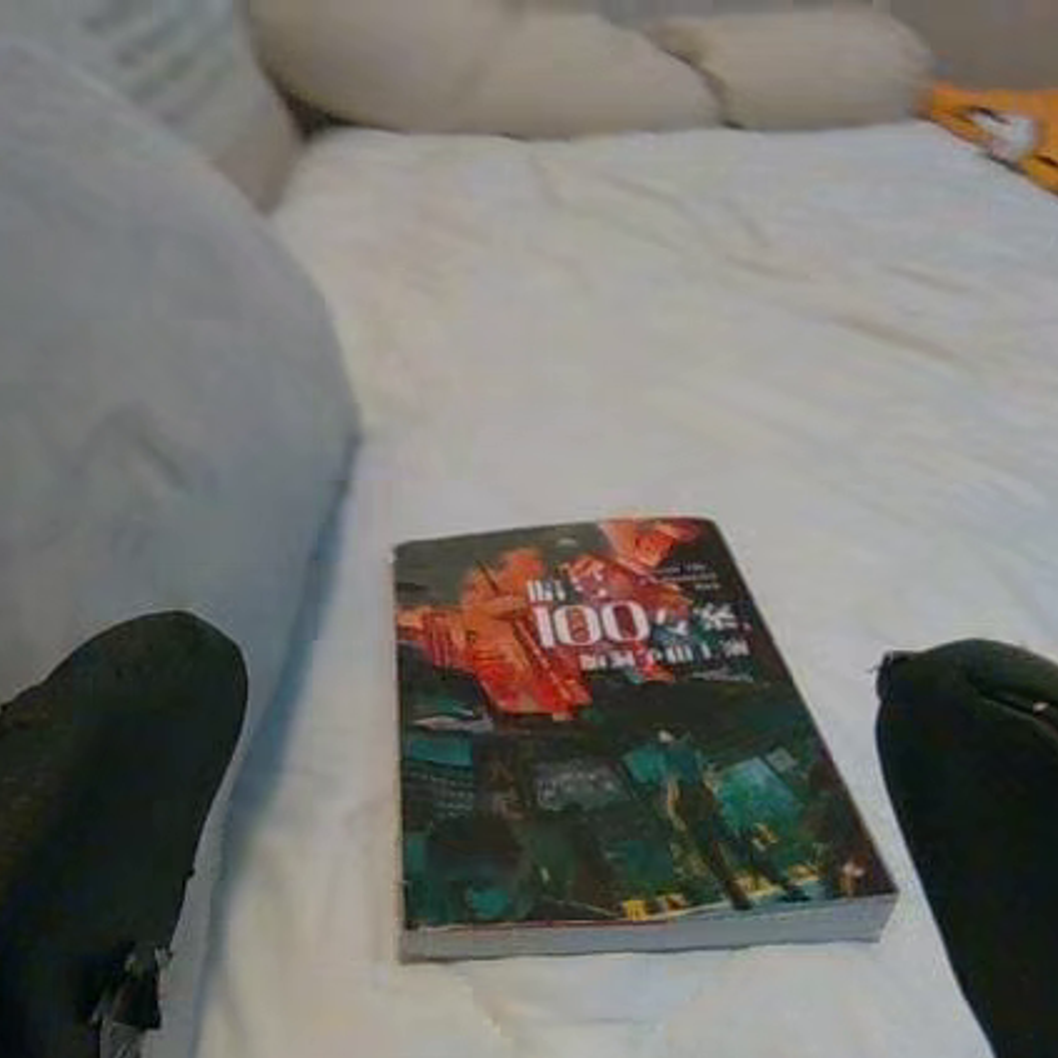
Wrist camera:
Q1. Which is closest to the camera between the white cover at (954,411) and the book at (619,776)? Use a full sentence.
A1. Between the white cover at (954,411) and the book at (619,776), the lens is nearest to the book.

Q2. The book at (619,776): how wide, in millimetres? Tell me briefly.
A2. Width-wise, the book at (619,776) comes in at 141 millimetres.

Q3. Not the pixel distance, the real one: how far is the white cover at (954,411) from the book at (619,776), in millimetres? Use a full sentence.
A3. The estimated distance from the book at (619,776) to the white cover at (954,411) is 372 millimetres.

